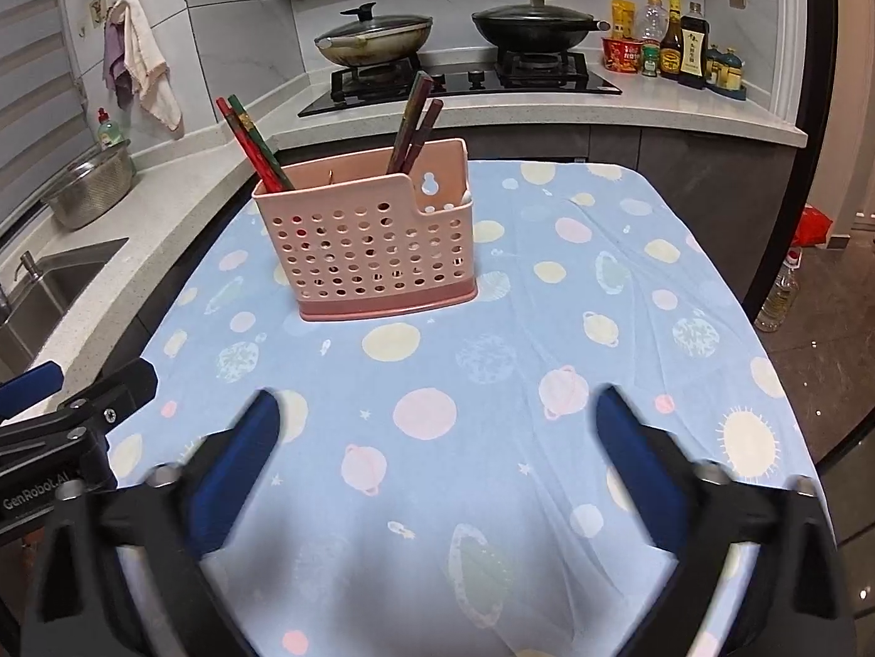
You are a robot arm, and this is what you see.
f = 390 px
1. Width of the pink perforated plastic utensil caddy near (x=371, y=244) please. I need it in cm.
17.9
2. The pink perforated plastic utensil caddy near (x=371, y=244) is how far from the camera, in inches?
13.0
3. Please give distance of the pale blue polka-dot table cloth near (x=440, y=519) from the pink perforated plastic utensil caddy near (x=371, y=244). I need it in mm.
225
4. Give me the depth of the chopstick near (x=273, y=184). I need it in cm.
32.8
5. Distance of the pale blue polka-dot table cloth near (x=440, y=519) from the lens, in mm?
227
